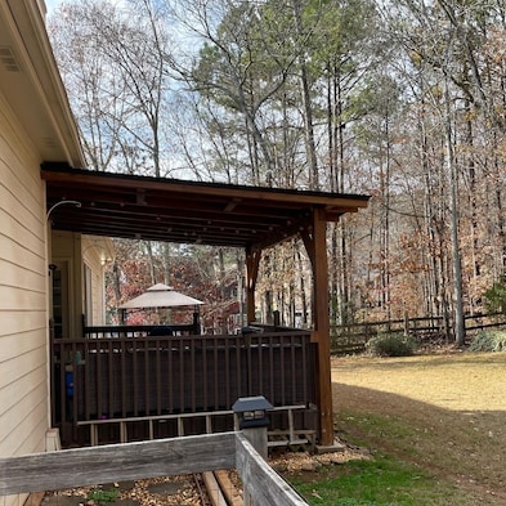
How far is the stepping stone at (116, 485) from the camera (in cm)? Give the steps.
Endpoints: (96, 487), (135, 483)
Physical size ≈ 35.6 cm
Size in pixels = √((135 − 96)² + (487 − 483)²) = 39 px
Focal length ≈ 480 px
Distance from the camera = focal length × physical size / size in pixels = 480 × 35.6 / 39 = 438.2 cm
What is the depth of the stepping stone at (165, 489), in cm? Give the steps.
Endpoints: (147, 488), (183, 488)
Physical size ≈ 33.2 cm
Size in pixels = 183 − 147 = 36 px
Distance from the camera = focal length × physical size / size in pixels = 480 × 33.2 / 36 = 442.7 cm
